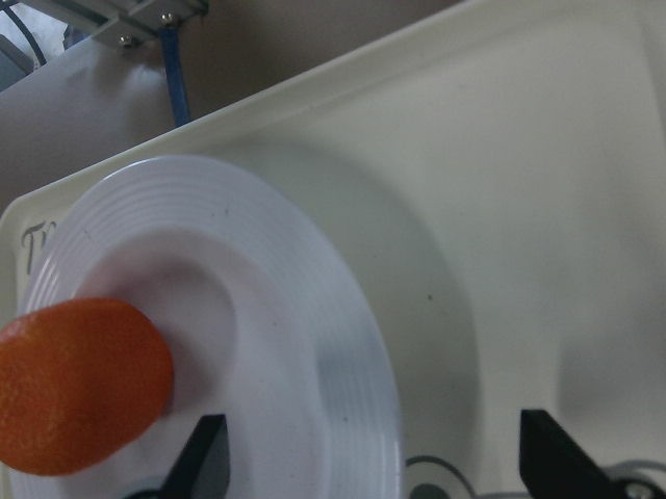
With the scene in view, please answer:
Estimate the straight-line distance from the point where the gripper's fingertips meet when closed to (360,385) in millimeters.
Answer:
14

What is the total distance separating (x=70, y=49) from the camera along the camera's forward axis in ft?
0.985

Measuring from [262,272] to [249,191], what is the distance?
33mm

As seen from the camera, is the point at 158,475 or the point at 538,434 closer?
the point at 538,434

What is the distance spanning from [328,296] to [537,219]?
7.6 centimetres

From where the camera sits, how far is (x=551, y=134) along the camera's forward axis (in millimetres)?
160

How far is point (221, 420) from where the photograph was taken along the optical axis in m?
0.140

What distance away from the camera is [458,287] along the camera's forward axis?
173 mm

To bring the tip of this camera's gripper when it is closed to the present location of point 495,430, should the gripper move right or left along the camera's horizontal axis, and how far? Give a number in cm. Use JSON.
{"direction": "right", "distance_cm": 4.3}

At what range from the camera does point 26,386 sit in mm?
176

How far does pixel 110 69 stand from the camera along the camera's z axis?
27.8 centimetres

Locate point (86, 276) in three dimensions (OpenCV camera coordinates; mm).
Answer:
(-127, 15, 242)

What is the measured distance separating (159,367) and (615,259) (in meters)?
0.187

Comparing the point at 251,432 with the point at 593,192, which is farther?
the point at 251,432

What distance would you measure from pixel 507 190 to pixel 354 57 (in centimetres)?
8.0

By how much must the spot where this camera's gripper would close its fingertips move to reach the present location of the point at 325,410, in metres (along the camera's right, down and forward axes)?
(-0.016, 0.000, 0.017)

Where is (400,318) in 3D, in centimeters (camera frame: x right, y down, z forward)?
(2.3, 2.8, 18.3)

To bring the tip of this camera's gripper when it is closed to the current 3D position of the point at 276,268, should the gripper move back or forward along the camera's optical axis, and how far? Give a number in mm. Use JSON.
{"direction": "forward", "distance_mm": 24}

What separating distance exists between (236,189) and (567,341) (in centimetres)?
13.3

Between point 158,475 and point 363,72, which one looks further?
point 158,475

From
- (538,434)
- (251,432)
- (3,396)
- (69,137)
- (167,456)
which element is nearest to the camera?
(538,434)

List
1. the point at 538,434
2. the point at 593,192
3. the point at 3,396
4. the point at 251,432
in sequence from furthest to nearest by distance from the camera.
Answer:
the point at 251,432
the point at 3,396
the point at 593,192
the point at 538,434

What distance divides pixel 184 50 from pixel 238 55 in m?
0.038

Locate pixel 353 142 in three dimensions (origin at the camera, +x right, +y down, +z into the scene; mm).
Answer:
(6, -42, 196)

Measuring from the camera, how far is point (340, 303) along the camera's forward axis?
17.0cm

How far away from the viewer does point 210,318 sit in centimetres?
22.4

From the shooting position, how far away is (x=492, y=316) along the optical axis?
16.6 centimetres
